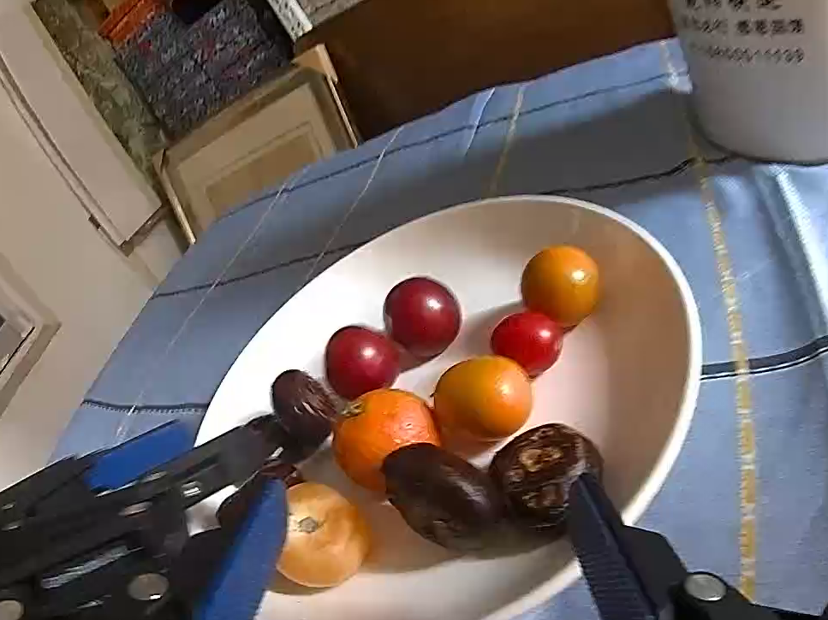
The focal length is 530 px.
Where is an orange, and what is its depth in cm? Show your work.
Pixel: (385, 420)
Endpoints: (341, 469), (422, 400)
Apparent size = √((422 - 341)² + (469 - 400)²) = 106 px
Real size ≈ 4.4 cm
Depth = focal length × real size / apparent size = 530 × 4.4 / 106 = 22.0 cm
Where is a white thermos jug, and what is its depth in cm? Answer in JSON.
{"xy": [785, 99], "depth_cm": 23.1}
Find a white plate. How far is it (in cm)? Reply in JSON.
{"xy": [623, 380], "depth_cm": 20.8}
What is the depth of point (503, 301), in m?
0.282
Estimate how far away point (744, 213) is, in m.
0.249
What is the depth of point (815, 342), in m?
0.179
